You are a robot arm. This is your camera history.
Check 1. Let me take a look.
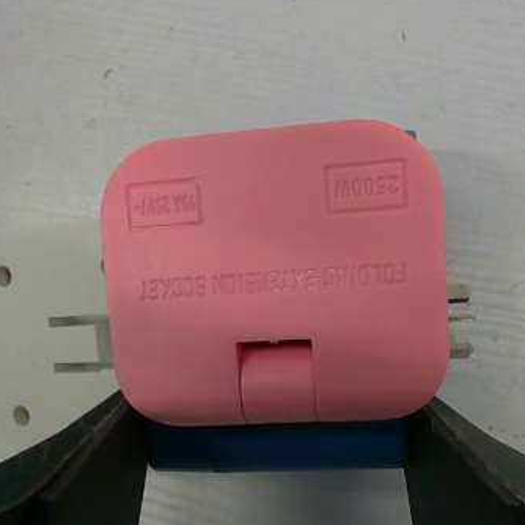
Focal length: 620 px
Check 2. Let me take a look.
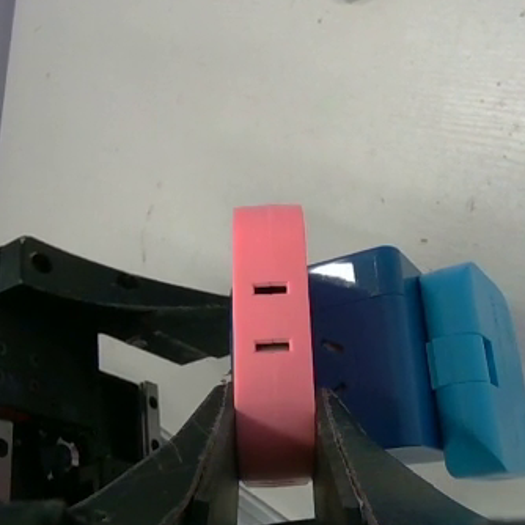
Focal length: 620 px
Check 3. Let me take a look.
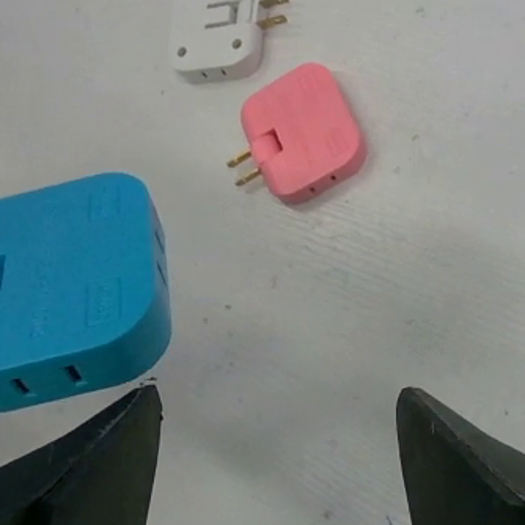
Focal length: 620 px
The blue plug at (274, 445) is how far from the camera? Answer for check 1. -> 13.4 centimetres
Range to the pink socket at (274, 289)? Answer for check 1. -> 11.2 centimetres
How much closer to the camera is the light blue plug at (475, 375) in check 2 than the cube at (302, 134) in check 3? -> 15.4 centimetres
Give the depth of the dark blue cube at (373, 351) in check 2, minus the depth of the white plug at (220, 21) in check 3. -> -18.1 centimetres
